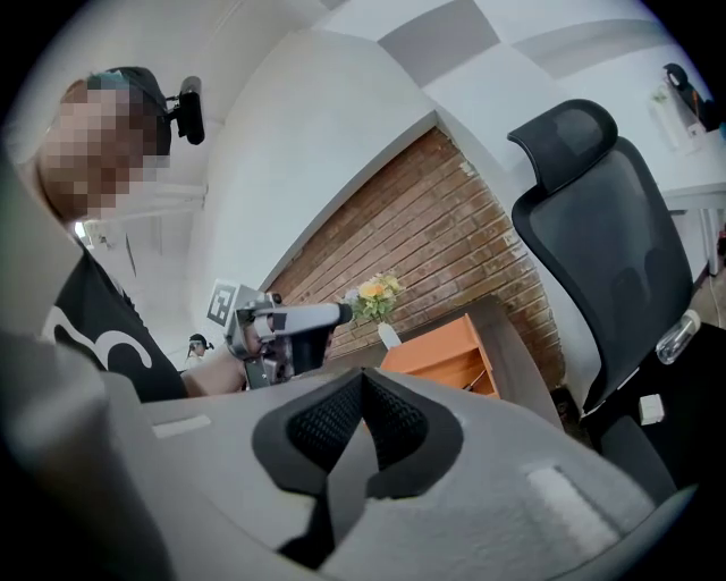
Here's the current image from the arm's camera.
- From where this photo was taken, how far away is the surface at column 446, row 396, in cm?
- 7.0 cm
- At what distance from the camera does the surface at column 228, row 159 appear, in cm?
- 97.7 cm
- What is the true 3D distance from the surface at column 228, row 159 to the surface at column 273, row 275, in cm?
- 110.0 cm
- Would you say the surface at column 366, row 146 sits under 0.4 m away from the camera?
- nope
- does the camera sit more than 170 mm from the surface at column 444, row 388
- nope
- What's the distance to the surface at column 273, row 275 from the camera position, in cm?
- 100.8 cm
